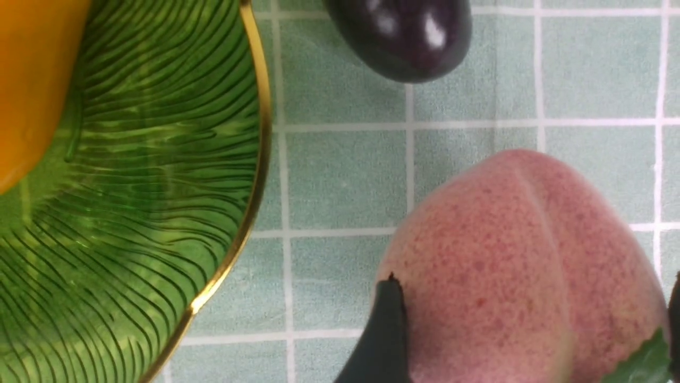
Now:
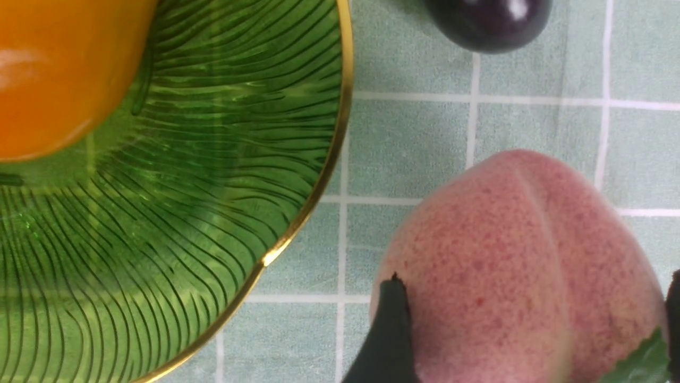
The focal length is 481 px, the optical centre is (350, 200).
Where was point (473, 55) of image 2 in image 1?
[403, 84]
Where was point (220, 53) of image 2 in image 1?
[151, 95]
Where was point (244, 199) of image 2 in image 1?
[179, 240]
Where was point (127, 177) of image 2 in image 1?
[65, 225]
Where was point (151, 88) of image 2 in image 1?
[82, 134]
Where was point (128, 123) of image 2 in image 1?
[62, 170]
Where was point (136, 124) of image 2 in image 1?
[70, 171]
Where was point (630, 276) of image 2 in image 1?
moved
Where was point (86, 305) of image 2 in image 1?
[27, 359]
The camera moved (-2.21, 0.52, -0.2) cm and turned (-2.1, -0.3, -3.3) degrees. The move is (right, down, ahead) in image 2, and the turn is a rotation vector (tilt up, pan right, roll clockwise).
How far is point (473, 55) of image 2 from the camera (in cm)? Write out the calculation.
Same point in image 1: (403, 84)
Lens distortion: small
Without the rotation = (403, 84) rotated by (2.1, 0.3, 3.3) degrees = (413, 68)
Parallax in x = 413 - 473 = -60 px
Pixels from centre = 413 - 350 = 63 px
Depth = (focal length · move right - pixels from centre · move ahead) / parallax = (481 · (-2.21) - 63 · (-0.2)) / (-60) = (-1063.01 - (-12.6)) / (-60) = -1050.41 / (-60) = 17.5 cm
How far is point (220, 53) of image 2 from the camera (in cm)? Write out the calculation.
Same point in image 1: (151, 95)
Lens distortion: small
Without the rotation = (151, 95) rotated by (2.1, 0.3, 3.3) degrees = (159, 65)
Parallax in x = 159 - 220 = -61 px
Pixels from centre = 159 - 350 = -191 px
Depth = (focal length · move right - pixels from centre · move ahead) / parallax = (481 · (-2.21) - (-191) · (-0.2)) / (-61) = (-1063.01 - 38.2) / (-61) = -1101.21 / (-61) = 18.1 cm
